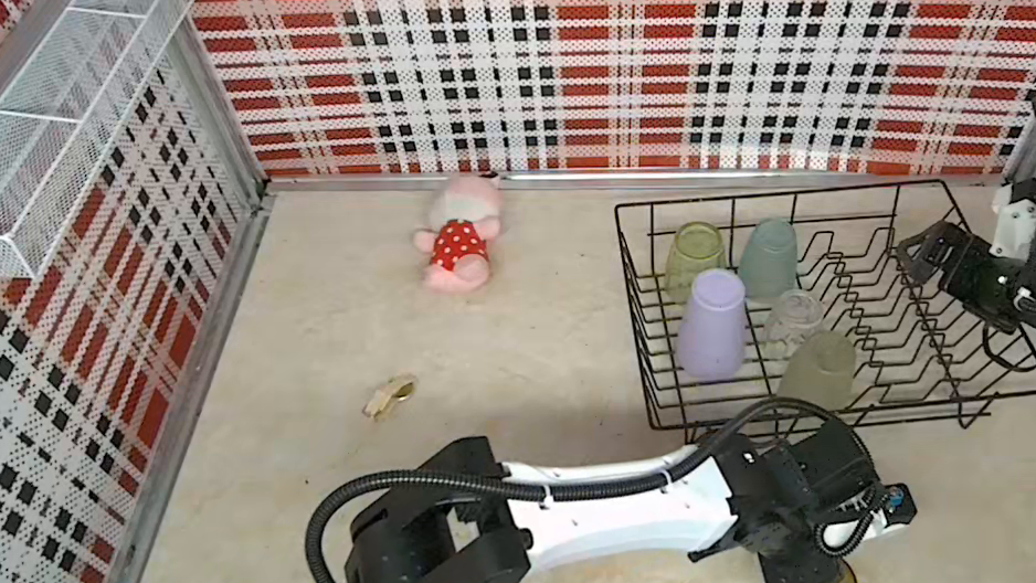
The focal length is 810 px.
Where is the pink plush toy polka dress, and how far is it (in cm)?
(463, 212), 110.7 cm
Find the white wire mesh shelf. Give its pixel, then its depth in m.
(50, 134), 0.755 m
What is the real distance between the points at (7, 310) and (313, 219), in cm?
46.5
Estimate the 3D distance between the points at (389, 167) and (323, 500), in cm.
87.0
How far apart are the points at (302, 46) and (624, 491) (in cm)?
83.4
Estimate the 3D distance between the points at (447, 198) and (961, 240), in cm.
64.9
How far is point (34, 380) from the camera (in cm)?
80.5
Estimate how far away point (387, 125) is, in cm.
121.1
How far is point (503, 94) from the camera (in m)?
1.180
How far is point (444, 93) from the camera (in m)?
1.180
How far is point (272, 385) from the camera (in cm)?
104.4
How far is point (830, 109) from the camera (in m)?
1.207
